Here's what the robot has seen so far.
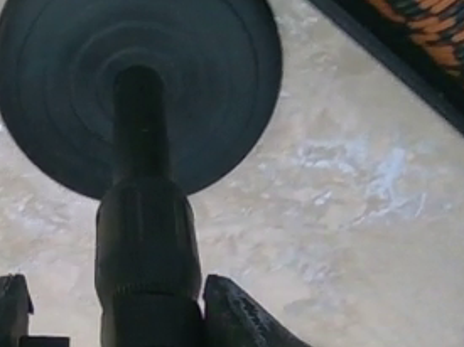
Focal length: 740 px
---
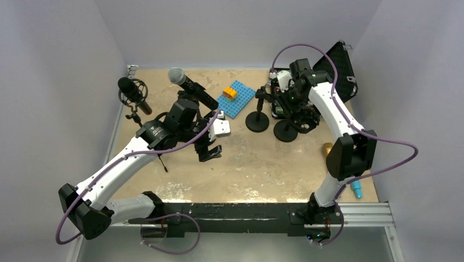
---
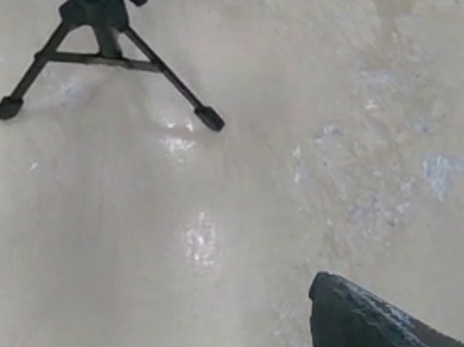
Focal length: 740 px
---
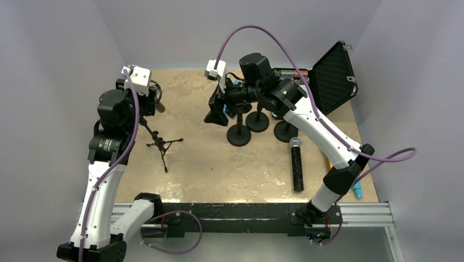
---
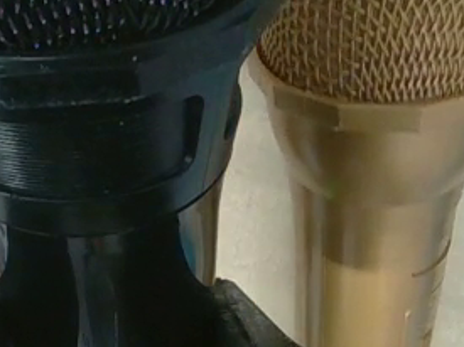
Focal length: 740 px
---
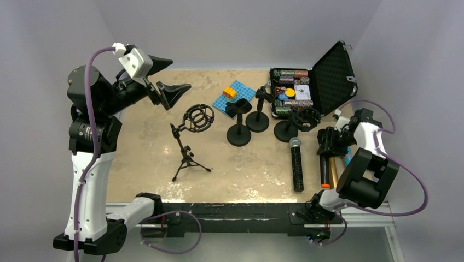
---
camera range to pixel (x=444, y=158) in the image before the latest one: 142 mm
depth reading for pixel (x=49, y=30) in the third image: 545 mm
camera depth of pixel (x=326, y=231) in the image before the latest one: 162 mm
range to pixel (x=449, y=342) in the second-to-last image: 219 mm
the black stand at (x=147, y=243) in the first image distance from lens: 154 mm
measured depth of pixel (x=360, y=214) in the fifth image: 152 mm
